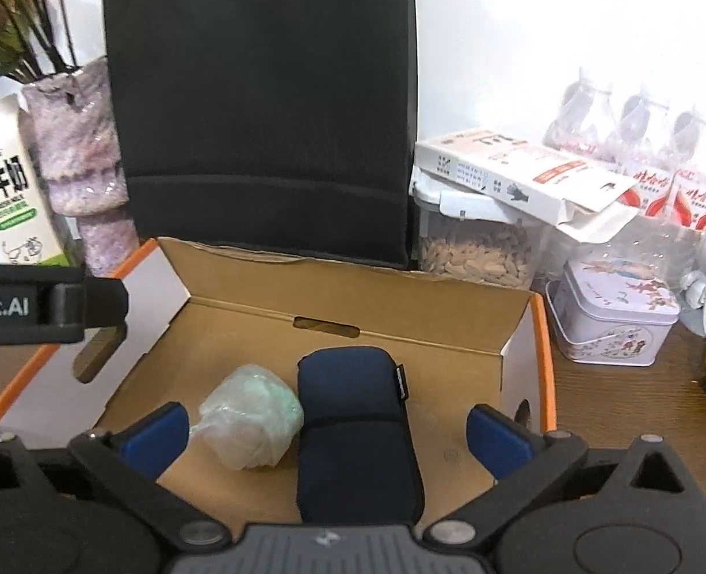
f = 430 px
Along the camera's viewing axis, the seed jar @ x=472, y=248 is 0.332 meters out.
Seen from the camera, pixel x=672, y=172 lies further off than the dark blue pouch @ x=357, y=438 by about 0.060 meters.
Judging by eye, pixel x=301, y=68 is 0.256 meters from the camera.
Pixel x=439, y=286 is at a depth of 0.308 meters.
The actual distance between the seed jar @ x=472, y=248 and the dark blue pouch @ x=357, y=438 is close to 0.176 meters.
